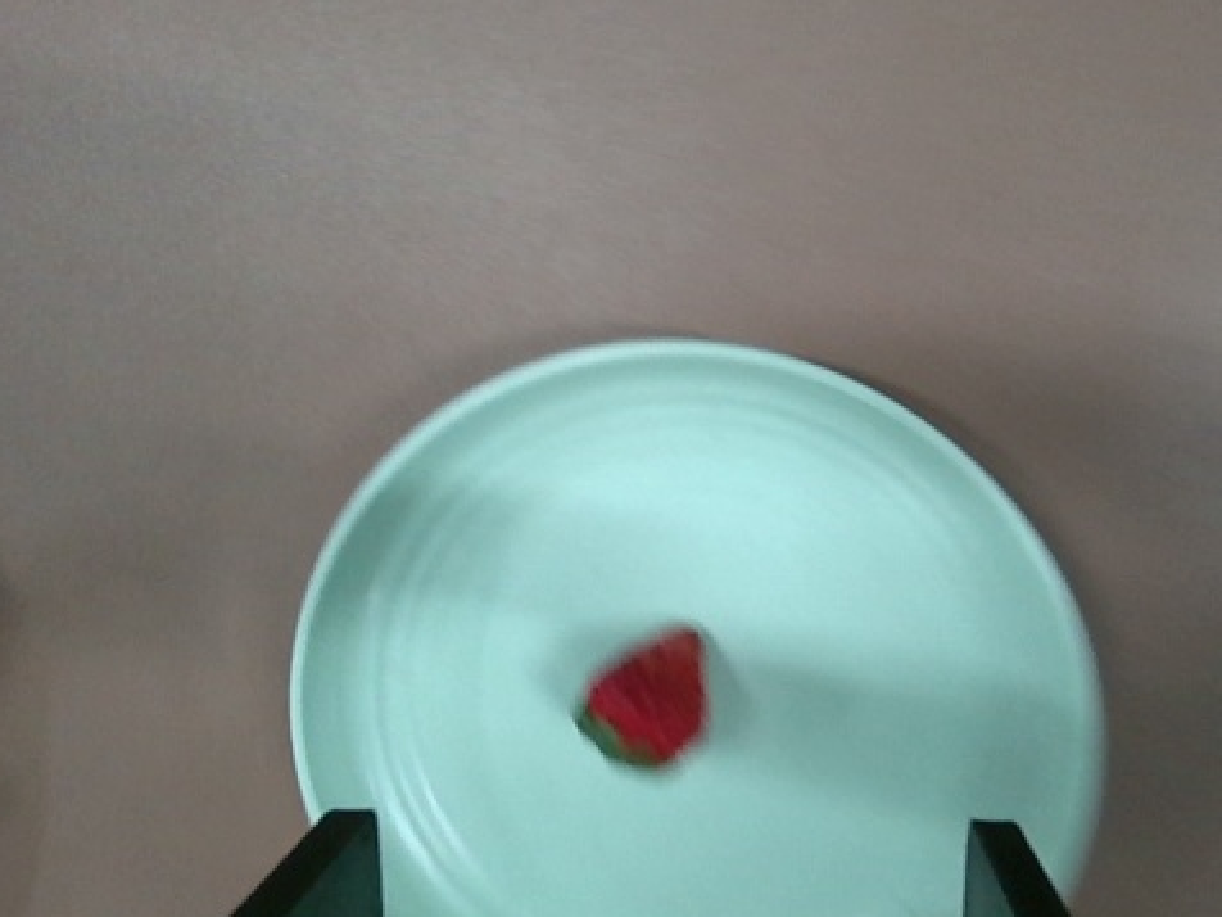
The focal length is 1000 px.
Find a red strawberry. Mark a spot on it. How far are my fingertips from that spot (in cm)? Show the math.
Where the fingertips would meet: pixel (674, 875), depth ~ 16.4 cm
Red strawberry: pixel (640, 717), depth ~ 23.8 cm
Forward = object depth - fingertip depth = 23.8 - 16.4 = 7.4 cm
Right of the fingertips ~ -1.3 cm
Down from the fingertips ~ -1.0 cm
Straight-line distance = sqrt(forward**2 + right**2 + down**2) = sqrt(7.4**2 + (-1.3)**2 + (-1.0)**2) = 7.6 cm
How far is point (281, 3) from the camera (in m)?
0.241
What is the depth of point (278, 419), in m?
0.263
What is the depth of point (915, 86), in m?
0.233
